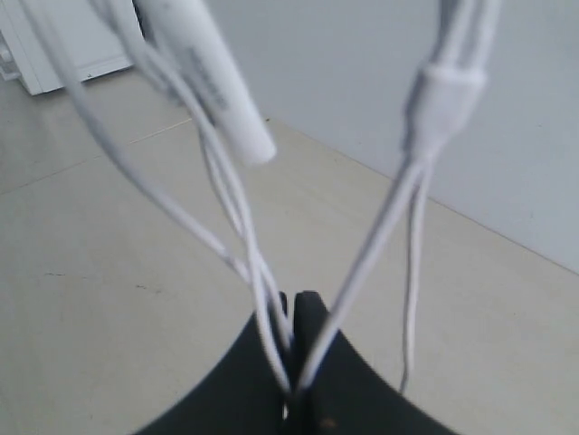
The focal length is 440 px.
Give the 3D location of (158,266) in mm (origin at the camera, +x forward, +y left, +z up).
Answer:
(544, 157, -81)

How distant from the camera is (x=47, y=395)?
1.382 ft

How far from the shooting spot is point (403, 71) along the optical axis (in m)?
0.534

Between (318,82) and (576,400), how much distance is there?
501 millimetres

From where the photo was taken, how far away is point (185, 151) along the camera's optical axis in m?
0.774

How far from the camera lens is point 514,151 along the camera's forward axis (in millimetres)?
462

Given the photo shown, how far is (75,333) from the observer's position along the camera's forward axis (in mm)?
478

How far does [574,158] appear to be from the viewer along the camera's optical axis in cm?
41.4

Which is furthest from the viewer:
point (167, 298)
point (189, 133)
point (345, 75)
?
point (189, 133)

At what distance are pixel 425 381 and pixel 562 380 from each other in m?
0.111

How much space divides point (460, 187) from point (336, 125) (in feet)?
0.738

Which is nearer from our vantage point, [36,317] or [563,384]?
[563,384]

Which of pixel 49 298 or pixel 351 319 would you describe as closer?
pixel 351 319

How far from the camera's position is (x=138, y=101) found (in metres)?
0.988

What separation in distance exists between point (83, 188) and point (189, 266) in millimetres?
290

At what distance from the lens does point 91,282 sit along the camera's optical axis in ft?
1.764

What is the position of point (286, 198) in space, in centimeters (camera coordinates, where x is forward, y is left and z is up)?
(62.8, 0.2, 0.2)
